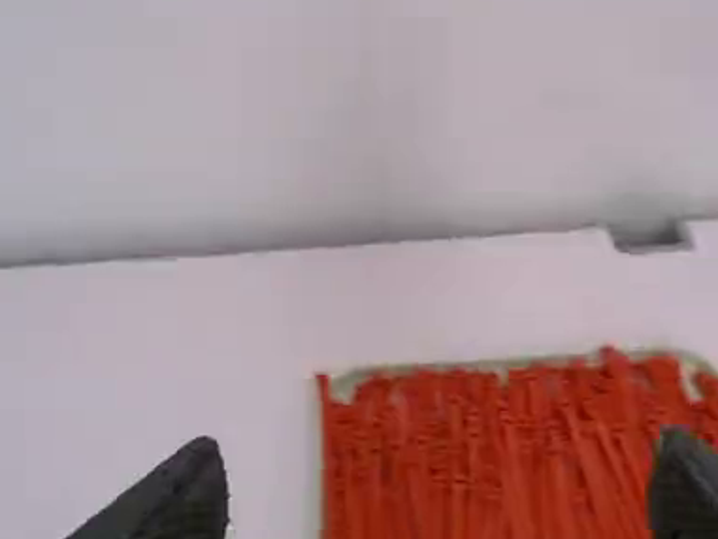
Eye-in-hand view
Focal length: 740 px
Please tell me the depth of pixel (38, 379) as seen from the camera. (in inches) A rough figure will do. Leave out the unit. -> 20
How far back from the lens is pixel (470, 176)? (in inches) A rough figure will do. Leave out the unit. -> 22
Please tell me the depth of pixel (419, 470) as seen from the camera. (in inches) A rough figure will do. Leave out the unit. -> 17
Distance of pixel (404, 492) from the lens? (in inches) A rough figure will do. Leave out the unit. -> 17
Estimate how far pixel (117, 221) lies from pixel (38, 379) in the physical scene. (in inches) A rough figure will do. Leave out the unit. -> 5
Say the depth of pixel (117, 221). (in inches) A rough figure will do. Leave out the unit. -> 23
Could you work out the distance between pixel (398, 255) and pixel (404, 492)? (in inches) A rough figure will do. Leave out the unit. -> 8
